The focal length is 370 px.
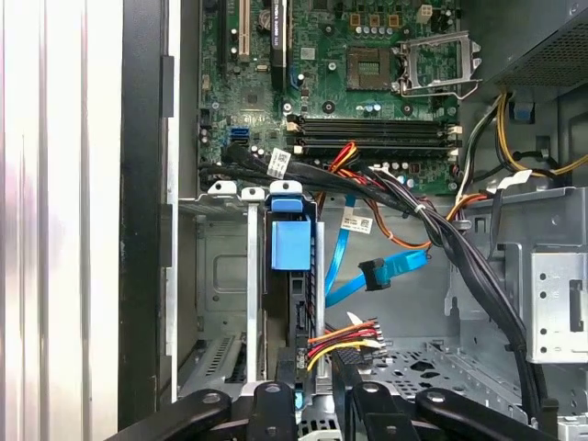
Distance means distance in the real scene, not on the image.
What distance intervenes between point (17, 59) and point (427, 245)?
1.402 ft

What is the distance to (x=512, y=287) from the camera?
269mm

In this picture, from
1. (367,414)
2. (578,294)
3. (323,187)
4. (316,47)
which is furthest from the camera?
(316,47)

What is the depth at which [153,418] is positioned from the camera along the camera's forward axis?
0.094 metres

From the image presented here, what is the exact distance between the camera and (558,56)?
0.268 meters

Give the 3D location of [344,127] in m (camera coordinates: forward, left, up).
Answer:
(0.335, -0.048, 0.089)

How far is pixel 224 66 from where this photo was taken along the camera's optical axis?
1.097ft

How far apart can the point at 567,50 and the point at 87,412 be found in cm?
50.6

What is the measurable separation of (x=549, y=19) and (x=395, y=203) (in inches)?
6.20

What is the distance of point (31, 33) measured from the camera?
0.347 meters

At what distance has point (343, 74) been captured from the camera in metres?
0.343

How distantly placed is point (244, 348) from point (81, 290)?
17.3cm

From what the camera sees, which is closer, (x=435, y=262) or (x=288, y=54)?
(x=288, y=54)

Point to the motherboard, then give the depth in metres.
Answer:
(367, 55), 0.343 metres

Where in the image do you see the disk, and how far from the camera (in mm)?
[291,246], 197 mm

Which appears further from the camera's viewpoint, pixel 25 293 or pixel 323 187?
pixel 25 293

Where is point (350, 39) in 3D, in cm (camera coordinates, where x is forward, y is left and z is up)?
(34.4, -5.6, 17.5)

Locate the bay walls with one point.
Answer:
(225, 277)

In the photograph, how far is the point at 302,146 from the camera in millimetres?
316

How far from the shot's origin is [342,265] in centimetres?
35.5
